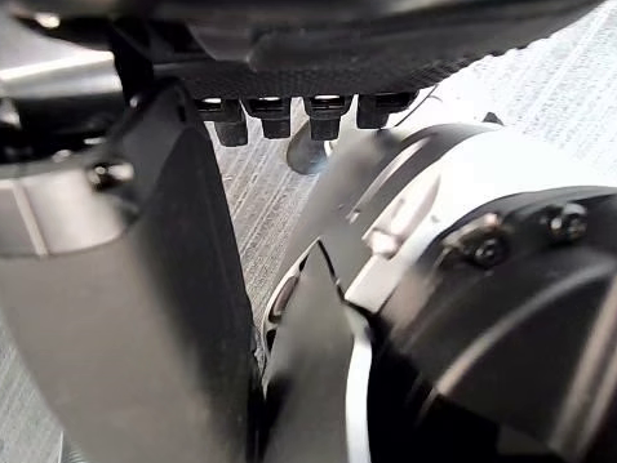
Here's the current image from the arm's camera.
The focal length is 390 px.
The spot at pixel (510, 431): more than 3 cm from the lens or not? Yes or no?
Yes.

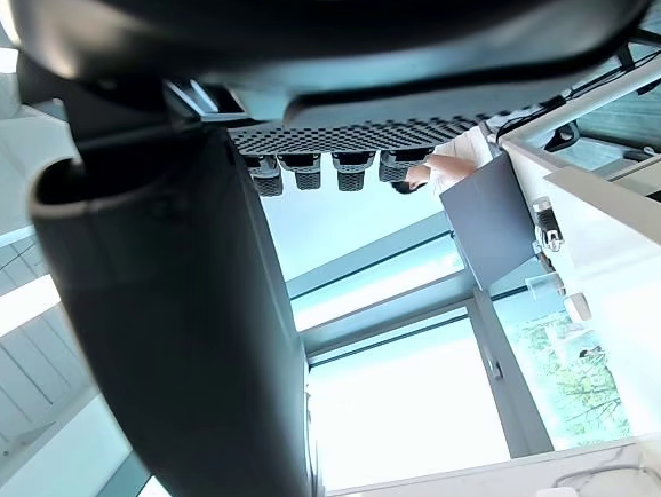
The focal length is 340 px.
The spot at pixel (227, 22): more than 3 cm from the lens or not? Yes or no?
Yes.

